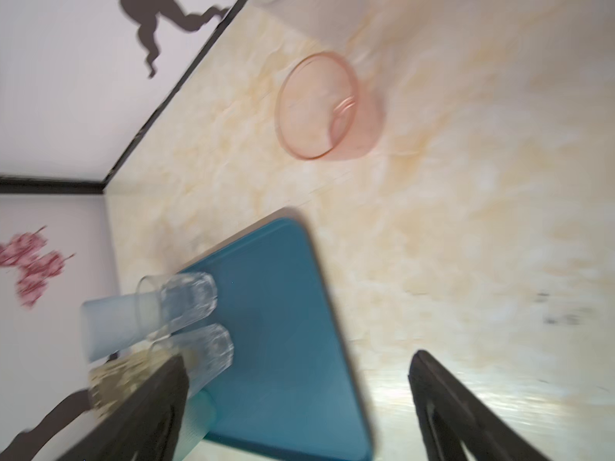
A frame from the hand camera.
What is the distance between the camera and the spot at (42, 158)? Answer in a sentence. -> The spot at (42, 158) lies at roughly 57.9 centimeters from the camera.
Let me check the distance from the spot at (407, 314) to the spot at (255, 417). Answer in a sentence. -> The Euclidean distance from the spot at (407, 314) to the spot at (255, 417) measures 27.8 centimeters.
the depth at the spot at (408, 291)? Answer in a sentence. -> The spot at (408, 291) lies at roughly 24.1 centimeters from the camera.
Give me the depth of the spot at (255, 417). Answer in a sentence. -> The distance between the lens and the spot at (255, 417) is 37.8 centimeters.
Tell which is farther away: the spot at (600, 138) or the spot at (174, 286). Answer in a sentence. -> Between the spot at (600, 138) and the spot at (174, 286), the one lying at greater depth is the spot at (174, 286).
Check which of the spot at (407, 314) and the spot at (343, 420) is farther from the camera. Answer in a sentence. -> Of the spot at (407, 314) and the spot at (343, 420), the one sitting further away is the spot at (343, 420).
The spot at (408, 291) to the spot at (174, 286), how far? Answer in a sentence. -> The estimated distance from the spot at (174, 286) to the spot at (408, 291) is 30.5 centimeters.
